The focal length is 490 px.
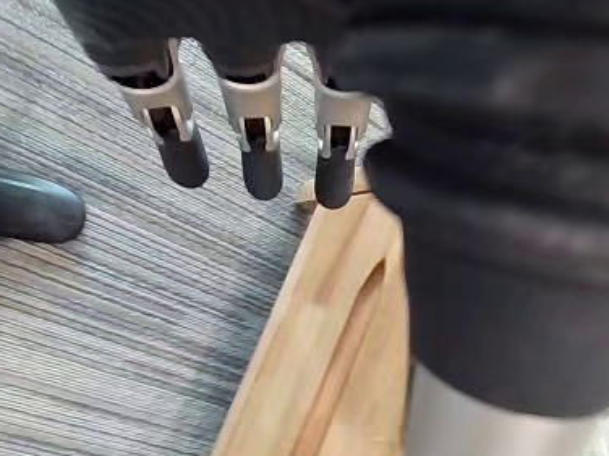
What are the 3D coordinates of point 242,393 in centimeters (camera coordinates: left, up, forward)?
(6.7, -17.7, 50.6)

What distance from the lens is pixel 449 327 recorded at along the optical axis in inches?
2.34

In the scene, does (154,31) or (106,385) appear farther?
(106,385)

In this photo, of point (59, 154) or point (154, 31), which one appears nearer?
point (154, 31)

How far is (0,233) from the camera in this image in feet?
1.644

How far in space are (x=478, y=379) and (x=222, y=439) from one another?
0.498 m

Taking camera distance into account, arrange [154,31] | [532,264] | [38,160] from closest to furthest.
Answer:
[532,264]
[154,31]
[38,160]

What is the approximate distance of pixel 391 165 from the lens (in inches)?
2.41

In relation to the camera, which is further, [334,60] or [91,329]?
[91,329]

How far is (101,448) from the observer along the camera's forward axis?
551 millimetres

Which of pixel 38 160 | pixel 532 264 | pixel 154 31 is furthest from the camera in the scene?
pixel 38 160

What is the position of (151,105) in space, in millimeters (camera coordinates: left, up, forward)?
(40, 32, 136)

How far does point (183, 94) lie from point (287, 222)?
0.494 m

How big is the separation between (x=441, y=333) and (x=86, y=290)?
0.556m

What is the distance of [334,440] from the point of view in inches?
11.79

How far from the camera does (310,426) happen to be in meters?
0.338

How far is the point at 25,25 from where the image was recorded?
52.6 cm

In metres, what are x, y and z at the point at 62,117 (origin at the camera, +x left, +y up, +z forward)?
(0.253, 0.114, 0.539)

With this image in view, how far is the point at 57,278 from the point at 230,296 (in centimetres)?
19.2

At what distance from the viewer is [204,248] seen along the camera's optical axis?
59.4cm

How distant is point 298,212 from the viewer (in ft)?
2.097

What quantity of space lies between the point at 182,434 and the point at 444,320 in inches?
23.79

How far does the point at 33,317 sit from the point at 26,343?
0.095 ft
